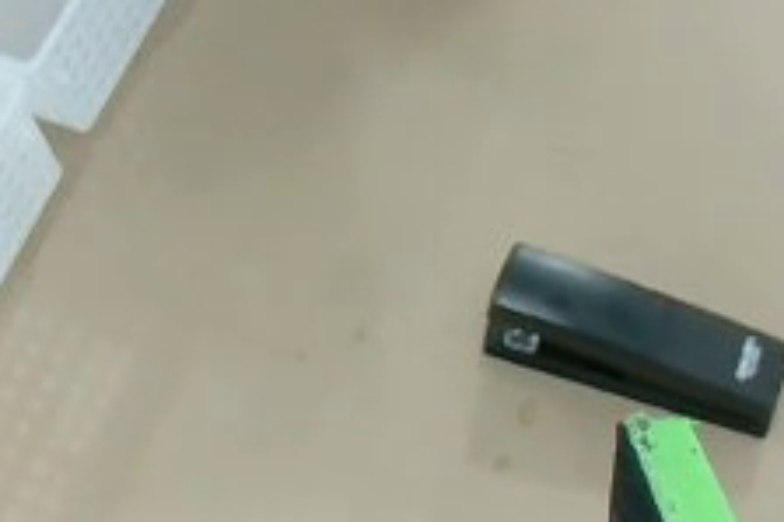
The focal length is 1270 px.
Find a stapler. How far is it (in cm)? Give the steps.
Position in the image: (638, 338)
Opposite edges: (490, 295), (779, 391)
Span in the image = √((779 − 490)² + (391 − 295)²) = 305 px
Real span ≈ 11.3 cm
Distance from the camera = focal length × real span / span in the image = 1270 × 11.3 / 305 = 47.1 cm
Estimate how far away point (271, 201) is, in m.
0.564
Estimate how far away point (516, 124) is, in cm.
55.8
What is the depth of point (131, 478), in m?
0.512
